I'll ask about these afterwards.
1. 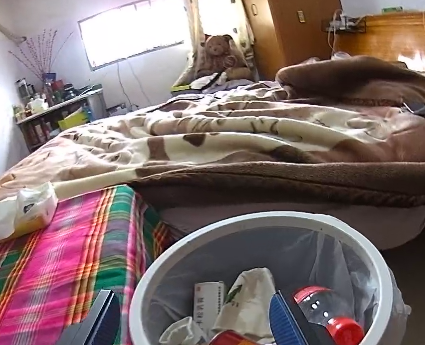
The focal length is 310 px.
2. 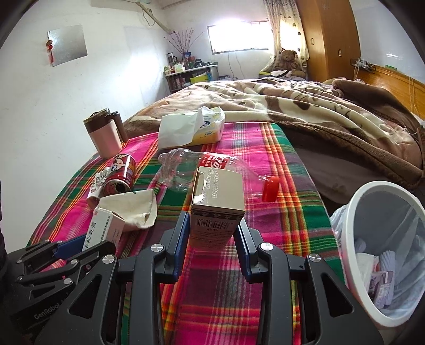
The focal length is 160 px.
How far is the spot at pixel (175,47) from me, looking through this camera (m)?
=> ~2.02m
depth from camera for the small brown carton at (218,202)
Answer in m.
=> ~0.09m
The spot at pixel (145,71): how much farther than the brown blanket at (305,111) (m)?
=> ~1.12m
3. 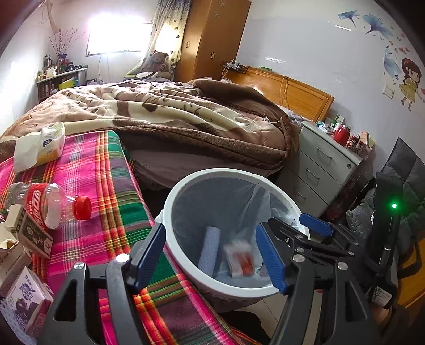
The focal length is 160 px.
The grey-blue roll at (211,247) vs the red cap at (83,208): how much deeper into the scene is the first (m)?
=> ~0.15m
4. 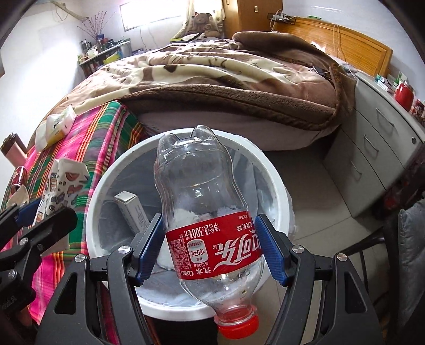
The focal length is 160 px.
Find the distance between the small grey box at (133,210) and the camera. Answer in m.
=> ~0.20m
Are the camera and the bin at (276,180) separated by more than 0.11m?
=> yes
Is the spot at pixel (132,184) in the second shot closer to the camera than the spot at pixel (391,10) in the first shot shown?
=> yes
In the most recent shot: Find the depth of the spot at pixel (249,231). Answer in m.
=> ~0.09m
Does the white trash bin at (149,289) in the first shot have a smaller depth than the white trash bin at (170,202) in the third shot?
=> no
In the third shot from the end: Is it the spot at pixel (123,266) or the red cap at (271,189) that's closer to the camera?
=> the spot at pixel (123,266)
